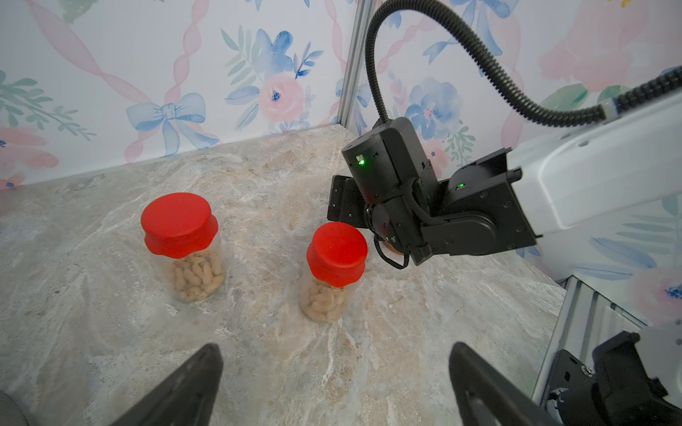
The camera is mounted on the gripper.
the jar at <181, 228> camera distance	9.5 inches
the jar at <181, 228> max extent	5.1 inches
